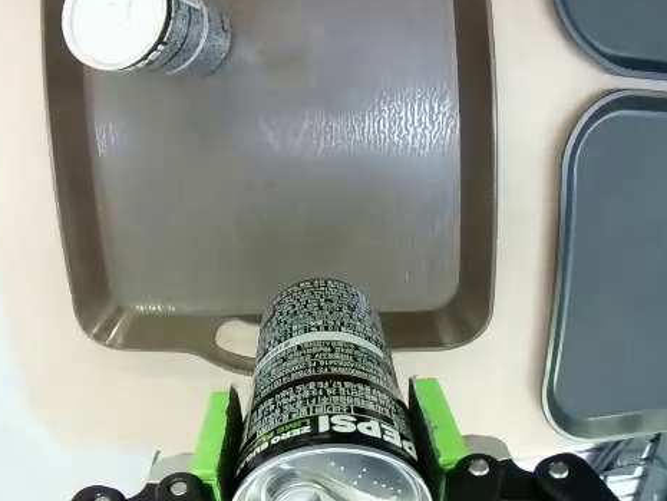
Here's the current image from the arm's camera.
Operator: Distance between the spot at (x=40, y=241) and the spot at (x=169, y=435) please
(Unit: centimetres) Digits only.
Robot: 18.8
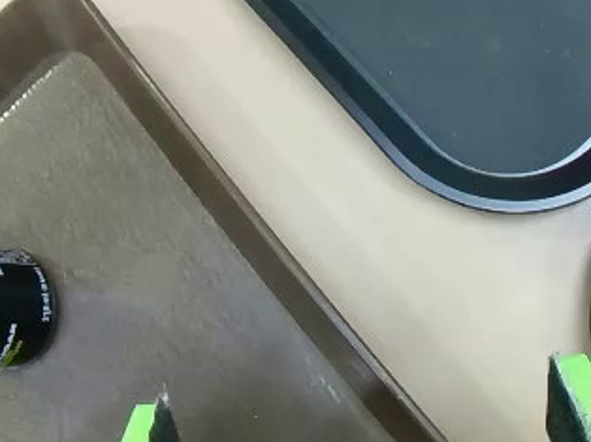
Operator: Distance between the spot at (x=354, y=63) and the brown tray at (x=95, y=149) please
(Unit: centimetres) Digits only.
Robot: 11.0
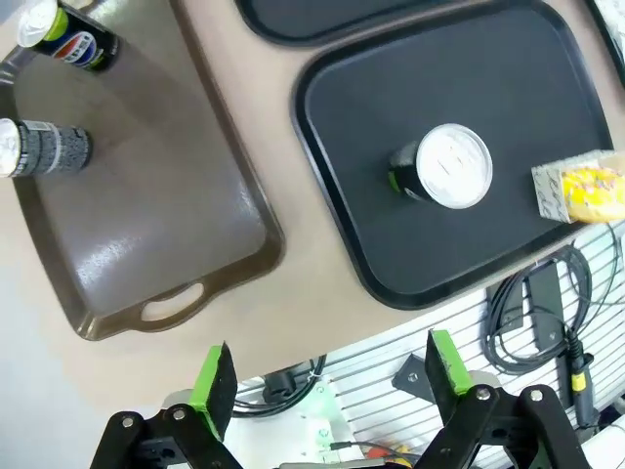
Operator: Distance between the Pepsi can at (x=68, y=37) and the brown tray at (x=147, y=245) please
(Unit: centimetres) Digits only.
Robot: 22.8
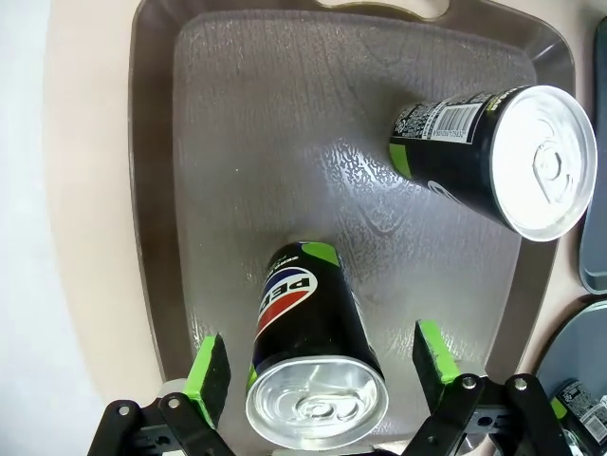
Operator: Distance between the spot at (x=117, y=234) and the Pepsi can at (x=309, y=332) please
(Unit: centimetres) Digits only.
Robot: 16.5
